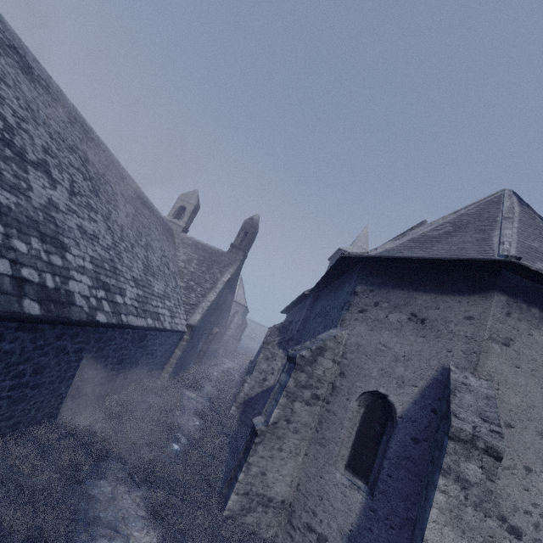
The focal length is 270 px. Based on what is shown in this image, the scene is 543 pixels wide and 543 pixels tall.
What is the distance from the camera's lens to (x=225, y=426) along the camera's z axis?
10852mm

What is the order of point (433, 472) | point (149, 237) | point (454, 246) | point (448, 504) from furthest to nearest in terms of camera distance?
point (149, 237) > point (454, 246) > point (433, 472) > point (448, 504)

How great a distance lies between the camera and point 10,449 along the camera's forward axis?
199 inches

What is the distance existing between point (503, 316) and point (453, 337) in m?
0.99

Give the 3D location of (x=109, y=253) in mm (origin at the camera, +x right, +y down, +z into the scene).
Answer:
(-4995, -564, 8391)

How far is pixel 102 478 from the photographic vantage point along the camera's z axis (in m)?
5.81

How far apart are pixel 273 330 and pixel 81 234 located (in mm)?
12712

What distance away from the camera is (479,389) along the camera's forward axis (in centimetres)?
485

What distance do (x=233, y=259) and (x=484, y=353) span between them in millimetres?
17534

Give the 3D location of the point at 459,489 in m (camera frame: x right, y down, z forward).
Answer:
(2.74, 3.19, 3.96)

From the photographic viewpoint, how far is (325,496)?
5930mm

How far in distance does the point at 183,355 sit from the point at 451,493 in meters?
13.1

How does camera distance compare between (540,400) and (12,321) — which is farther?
(540,400)

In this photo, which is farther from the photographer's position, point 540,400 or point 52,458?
point 52,458

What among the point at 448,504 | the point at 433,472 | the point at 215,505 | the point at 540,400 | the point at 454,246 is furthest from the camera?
the point at 454,246

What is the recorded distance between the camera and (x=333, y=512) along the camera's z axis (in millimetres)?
5691

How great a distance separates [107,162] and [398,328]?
1358cm

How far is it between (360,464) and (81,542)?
516 centimetres

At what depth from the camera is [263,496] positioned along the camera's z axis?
20.3ft

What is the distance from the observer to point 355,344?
7.14 metres

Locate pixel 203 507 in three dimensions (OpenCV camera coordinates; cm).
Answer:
(-146, 506, 582)

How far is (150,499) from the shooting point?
5562mm

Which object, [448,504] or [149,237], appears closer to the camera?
[448,504]
